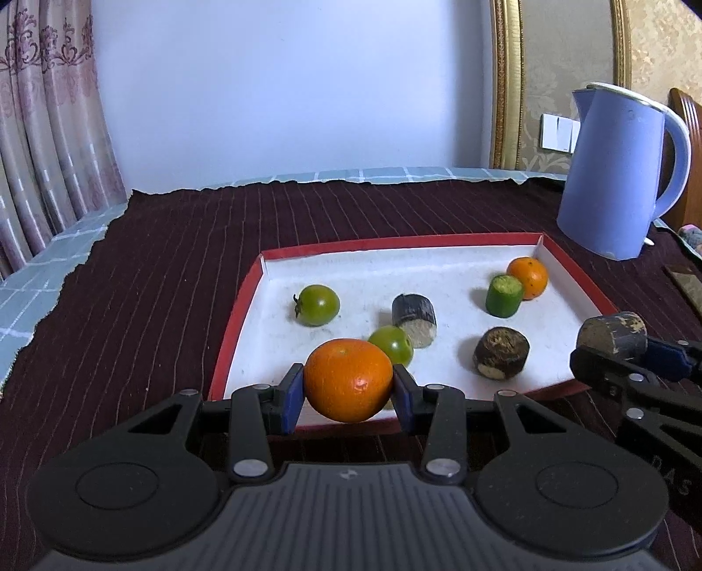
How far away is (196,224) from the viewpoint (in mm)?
477

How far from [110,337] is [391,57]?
33.07 inches

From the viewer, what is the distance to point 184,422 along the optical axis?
0.07m

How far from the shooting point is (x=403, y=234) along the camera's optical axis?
0.40m

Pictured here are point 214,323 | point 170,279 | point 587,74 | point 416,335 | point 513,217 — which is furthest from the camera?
point 587,74

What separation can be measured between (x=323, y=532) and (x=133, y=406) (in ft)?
0.80

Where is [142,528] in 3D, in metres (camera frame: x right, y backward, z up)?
(-0.036, -0.038, -0.041)

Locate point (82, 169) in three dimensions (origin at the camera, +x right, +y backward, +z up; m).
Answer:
(-0.921, -0.796, 0.423)

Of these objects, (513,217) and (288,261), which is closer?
(288,261)

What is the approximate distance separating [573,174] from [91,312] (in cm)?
65.8

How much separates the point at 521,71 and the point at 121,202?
132.4 cm

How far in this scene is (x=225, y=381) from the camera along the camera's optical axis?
207 mm

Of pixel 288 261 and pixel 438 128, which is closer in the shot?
pixel 288 261

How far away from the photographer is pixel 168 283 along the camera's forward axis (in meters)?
0.35

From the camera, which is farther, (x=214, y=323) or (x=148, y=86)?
(x=148, y=86)

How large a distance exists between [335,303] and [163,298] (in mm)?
201

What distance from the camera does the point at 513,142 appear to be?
0.67m

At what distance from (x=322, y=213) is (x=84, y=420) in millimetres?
395

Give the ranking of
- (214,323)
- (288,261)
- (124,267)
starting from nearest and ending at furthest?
1. (214,323)
2. (288,261)
3. (124,267)

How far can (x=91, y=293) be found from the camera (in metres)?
0.34

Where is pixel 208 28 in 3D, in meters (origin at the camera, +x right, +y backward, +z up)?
(-0.396, -0.636, 0.742)

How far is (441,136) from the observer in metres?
0.79

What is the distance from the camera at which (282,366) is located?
0.24 m
